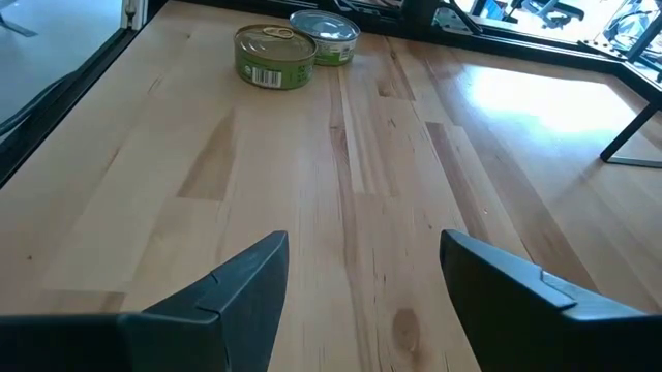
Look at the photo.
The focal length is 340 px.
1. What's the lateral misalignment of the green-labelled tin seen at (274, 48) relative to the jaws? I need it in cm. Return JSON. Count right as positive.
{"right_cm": -7.6}
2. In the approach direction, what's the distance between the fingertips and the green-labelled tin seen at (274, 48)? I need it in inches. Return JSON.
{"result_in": 10.8}
